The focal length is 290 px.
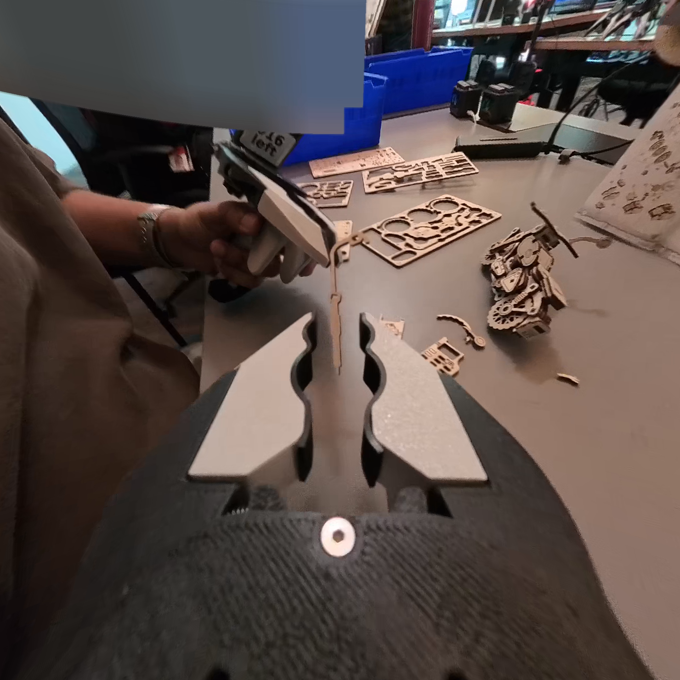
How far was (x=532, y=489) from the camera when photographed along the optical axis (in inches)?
2.41

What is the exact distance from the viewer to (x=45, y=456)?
0.515 feet

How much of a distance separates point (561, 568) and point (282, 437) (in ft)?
0.195

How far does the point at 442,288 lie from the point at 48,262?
32.8 cm

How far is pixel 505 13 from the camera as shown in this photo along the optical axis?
182.6 cm

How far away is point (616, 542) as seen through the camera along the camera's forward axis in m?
0.136

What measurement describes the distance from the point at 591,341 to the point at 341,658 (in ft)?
0.861

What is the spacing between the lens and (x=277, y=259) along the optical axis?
0.848 feet

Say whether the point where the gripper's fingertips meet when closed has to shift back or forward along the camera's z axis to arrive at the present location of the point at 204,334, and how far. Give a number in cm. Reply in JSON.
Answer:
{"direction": "forward", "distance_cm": 11.1}

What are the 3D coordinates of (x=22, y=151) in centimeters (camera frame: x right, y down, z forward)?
(-23.4, -13.8, 21.0)

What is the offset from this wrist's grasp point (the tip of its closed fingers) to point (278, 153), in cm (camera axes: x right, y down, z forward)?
(-5.6, -15.5, 10.6)

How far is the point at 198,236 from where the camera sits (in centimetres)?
25.4

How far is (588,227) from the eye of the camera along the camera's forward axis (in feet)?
1.037

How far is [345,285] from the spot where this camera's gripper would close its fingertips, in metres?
0.145

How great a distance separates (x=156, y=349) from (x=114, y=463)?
13.2cm

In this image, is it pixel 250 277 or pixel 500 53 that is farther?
pixel 500 53

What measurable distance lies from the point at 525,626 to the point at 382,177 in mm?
515

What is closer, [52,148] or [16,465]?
[16,465]

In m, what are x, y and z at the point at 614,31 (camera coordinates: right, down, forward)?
(1.302, -1.465, 1.354)

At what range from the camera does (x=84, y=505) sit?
0.515ft

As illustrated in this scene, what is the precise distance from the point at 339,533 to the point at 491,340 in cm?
21.4

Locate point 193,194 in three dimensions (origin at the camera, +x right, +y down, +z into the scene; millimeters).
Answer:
(-542, -538, 1058)

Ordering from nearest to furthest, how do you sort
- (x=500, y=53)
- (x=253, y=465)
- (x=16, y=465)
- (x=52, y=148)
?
(x=253, y=465) → (x=16, y=465) → (x=500, y=53) → (x=52, y=148)

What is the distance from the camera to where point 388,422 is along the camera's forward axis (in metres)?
0.076

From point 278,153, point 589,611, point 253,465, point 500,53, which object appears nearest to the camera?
point 589,611

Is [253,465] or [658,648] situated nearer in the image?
[253,465]

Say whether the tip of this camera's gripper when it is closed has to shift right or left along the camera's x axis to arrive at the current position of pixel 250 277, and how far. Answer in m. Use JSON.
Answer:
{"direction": "left", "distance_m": 0.082}
